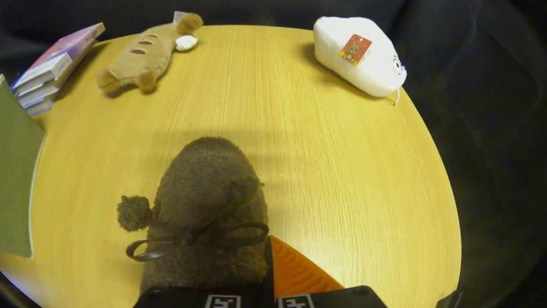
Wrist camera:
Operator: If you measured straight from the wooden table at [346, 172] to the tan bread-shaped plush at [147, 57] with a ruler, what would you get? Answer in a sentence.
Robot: A string stretched from the wooden table at [346, 172] to the tan bread-shaped plush at [147, 57] would measure 36.0 centimetres.
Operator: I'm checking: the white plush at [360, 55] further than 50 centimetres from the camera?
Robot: no
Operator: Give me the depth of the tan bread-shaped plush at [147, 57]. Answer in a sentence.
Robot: The tan bread-shaped plush at [147, 57] lies at roughly 27.3 centimetres from the camera.
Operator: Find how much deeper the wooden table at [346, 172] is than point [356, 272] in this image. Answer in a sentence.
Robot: The distance from the camera to the wooden table at [346, 172] minus the distance to point [356, 272] comes out to 6.6 centimetres.
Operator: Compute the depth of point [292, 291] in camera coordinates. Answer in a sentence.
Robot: Point [292, 291] appears at a camera distance of 7.9 centimetres.
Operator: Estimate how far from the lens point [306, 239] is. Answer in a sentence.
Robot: Seen from the camera, point [306, 239] lies at a depth of 21.5 centimetres.
